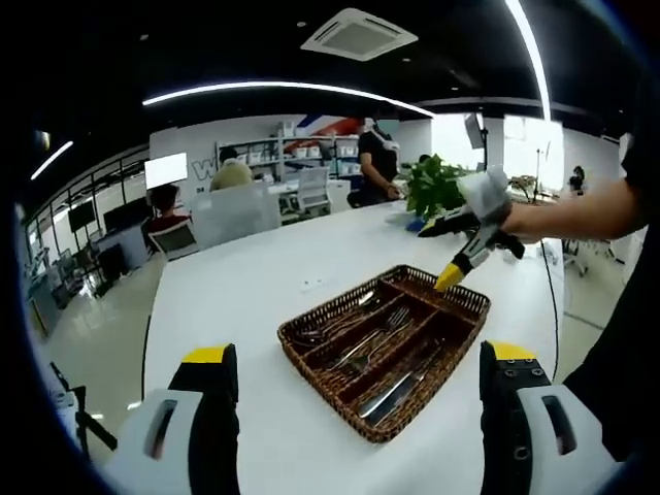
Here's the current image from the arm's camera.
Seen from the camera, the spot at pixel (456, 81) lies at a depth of two hundred ninety-five centimetres.
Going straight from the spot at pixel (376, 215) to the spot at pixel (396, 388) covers one hundred four centimetres.
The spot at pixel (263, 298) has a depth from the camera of fifty-two centimetres.
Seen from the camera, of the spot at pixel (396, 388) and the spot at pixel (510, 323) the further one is the spot at pixel (510, 323).
